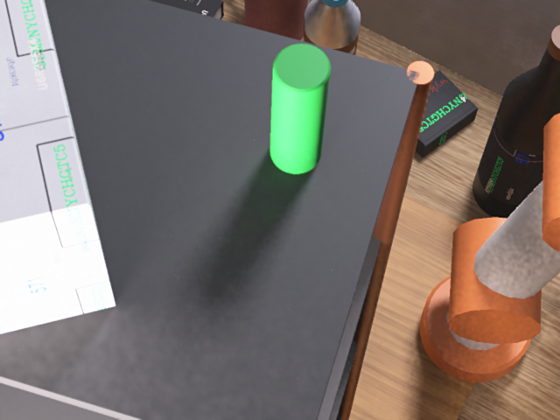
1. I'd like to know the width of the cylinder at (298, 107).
Around 2.3 cm
